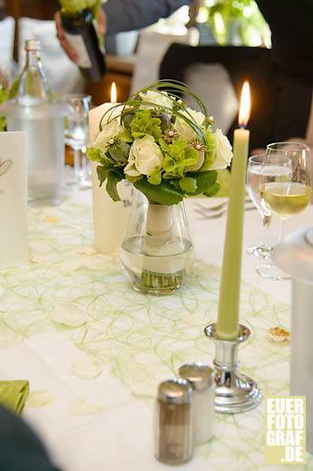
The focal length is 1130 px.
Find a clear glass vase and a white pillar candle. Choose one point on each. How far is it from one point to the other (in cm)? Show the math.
Clear glass vase: pixel (156, 246), depth ~ 147.6 cm
White pillar candle: pixel (102, 199), depth ~ 163.3 cm
Difference across the image ~ 10.3 cm
Depth difference = 163.3 - 147.6 = 15.7 cm
Distance = sqrt(difference across the image**2 + depth difference**2) = sqrt(10.3**2 + 15.7**2) = 18.8 cm
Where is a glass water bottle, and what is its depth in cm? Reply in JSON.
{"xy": [38, 129], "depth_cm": 178.6}
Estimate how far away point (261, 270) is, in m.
1.578
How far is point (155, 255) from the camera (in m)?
1.471
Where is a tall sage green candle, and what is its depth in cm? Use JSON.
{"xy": [234, 231], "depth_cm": 114.9}
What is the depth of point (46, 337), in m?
1.375
